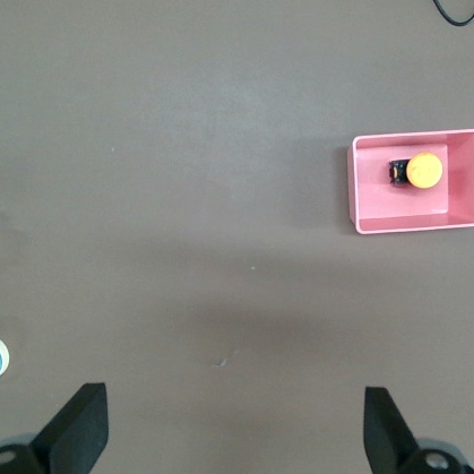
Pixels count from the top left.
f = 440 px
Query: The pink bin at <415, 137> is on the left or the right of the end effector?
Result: right
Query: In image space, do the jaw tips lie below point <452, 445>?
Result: no
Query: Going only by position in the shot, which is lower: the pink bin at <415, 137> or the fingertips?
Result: the fingertips
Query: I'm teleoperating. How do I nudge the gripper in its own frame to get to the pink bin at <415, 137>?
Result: 18.5 cm right, 13.6 cm up, 35.9 cm forward
